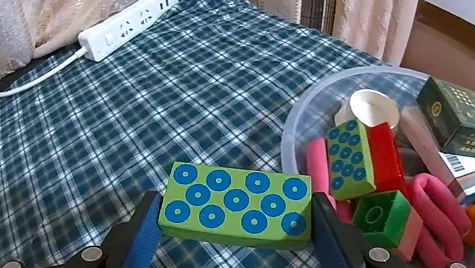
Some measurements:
To slide the white power strip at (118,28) toward the centre of the photo, which side of it should you push on, right or left?
left
If the white power strip were moved to exactly where the green dotted brick at (208,204) is, would it look bigger in the photo?
yes
For someone behind the camera facing the same way, is the white power strip on their left-hand side?
yes
Dragging both straight at the camera, does the green dotted brick at (208,204) reach it after the white power strip?
no
